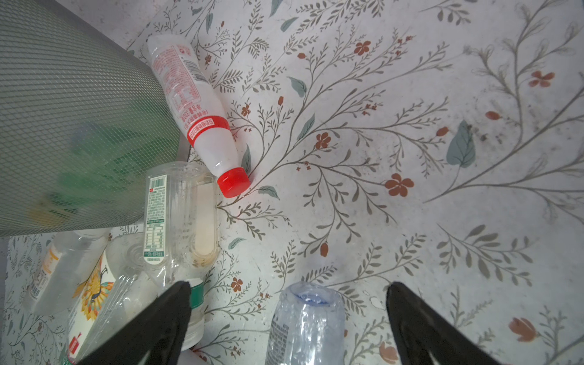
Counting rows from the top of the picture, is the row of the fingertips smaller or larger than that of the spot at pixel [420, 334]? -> smaller
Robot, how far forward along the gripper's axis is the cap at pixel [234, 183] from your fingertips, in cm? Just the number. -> 11.8
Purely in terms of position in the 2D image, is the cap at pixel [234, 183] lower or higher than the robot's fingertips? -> higher
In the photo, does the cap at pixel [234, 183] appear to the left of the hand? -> yes
